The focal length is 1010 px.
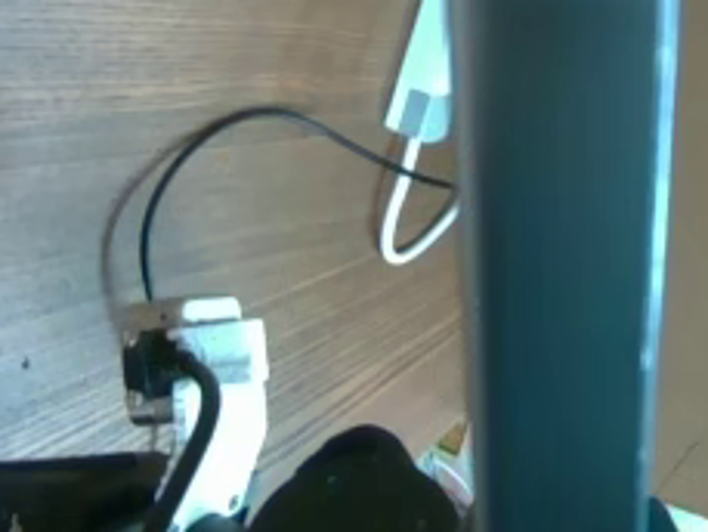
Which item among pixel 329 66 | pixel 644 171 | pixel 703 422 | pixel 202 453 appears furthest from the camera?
pixel 703 422

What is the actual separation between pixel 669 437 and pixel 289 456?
17.76 inches

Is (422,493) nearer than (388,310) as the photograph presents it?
Yes

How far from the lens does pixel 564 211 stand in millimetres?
48

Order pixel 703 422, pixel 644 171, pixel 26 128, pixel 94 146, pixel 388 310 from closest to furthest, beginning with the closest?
1. pixel 644 171
2. pixel 26 128
3. pixel 94 146
4. pixel 388 310
5. pixel 703 422

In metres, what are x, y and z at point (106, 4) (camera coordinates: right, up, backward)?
(-0.084, 0.092, -0.370)

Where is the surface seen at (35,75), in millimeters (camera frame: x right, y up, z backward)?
(-103, 64, -358)

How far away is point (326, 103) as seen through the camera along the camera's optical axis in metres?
0.532

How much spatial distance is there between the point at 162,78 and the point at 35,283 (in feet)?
0.294

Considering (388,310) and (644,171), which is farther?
(388,310)

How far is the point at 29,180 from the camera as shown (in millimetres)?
377

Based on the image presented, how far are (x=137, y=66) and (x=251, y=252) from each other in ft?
0.500

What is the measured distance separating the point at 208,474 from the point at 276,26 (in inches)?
8.37

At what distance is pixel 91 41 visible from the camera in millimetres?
372

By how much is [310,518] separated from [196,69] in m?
0.220

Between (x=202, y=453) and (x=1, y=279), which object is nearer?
(x=202, y=453)

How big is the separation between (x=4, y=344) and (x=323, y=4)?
207mm

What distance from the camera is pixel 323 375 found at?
681 mm

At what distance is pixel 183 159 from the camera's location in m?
0.448

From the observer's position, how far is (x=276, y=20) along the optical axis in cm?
46.2

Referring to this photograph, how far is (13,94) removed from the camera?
355mm

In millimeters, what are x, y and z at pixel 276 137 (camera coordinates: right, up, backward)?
(-35, 63, -505)

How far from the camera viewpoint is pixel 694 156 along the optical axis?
88.0cm
